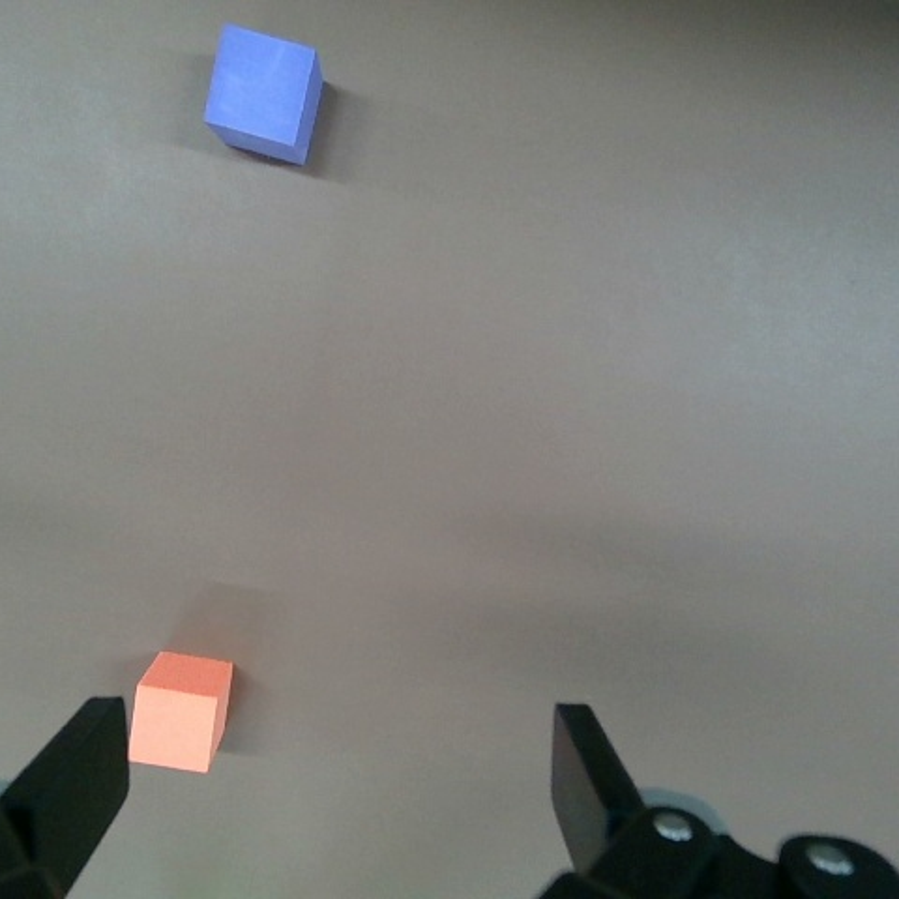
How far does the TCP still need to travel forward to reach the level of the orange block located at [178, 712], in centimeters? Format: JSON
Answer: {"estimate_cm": 35.5}
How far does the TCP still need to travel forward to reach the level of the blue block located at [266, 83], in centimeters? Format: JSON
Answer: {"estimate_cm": 32.3}
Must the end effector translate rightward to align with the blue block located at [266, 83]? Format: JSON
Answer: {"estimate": false}
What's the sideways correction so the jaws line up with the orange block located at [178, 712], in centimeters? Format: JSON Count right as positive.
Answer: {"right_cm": -14.6}
